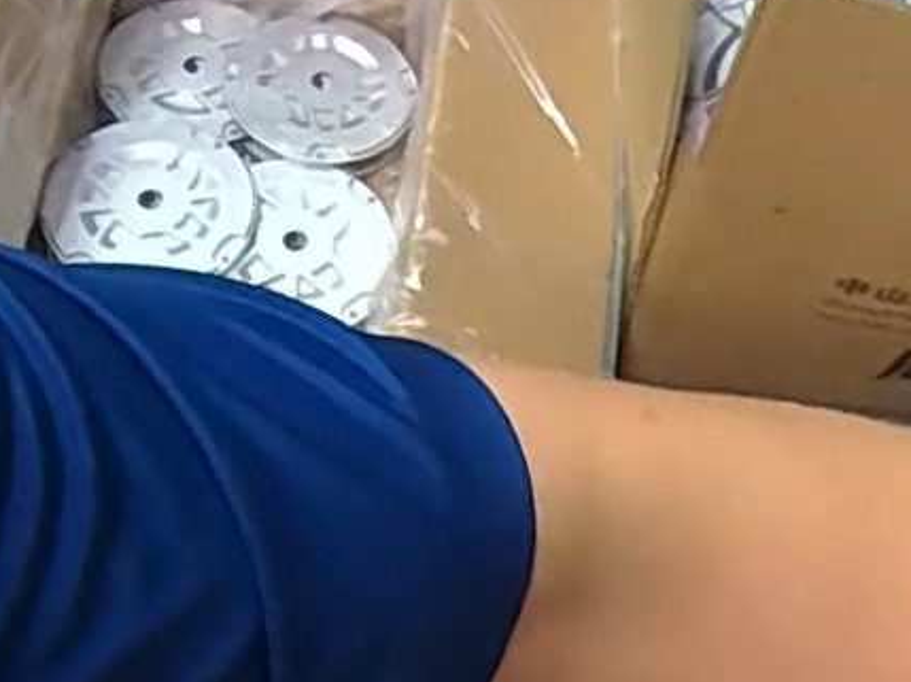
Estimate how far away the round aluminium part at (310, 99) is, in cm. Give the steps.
Opposite edges: (224, 91), (418, 91)
Physical size ~ 14.3 cm
Size in pixels = 418 - 224 = 194 px
Focal length ~ 1300 px
Depth = focal length * physical size / size in pixels = 1300 * 14.3 / 194 = 95.8 cm
